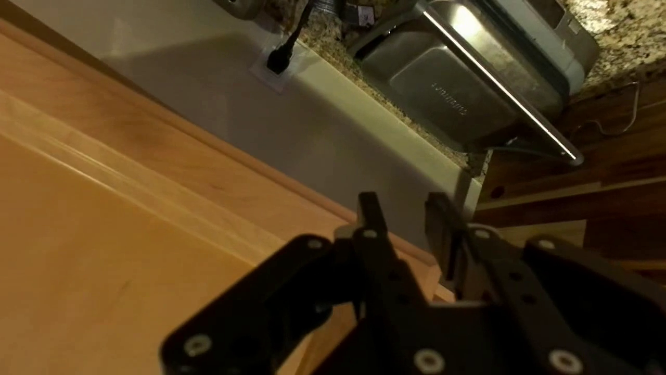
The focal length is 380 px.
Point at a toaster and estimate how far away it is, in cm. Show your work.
Pixel: (470, 104)
Edges: (439, 138), (522, 31)
Size in the image = sqrt((522 - 439)**2 + (138 - 31)**2) = 135 px
Real size ~ 23.2 cm
Depth = focal length * real size / size in the image = 380 * 23.2 / 135 = 65.3 cm
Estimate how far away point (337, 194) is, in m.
0.711
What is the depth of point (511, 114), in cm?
58.2
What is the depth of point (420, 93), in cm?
64.1
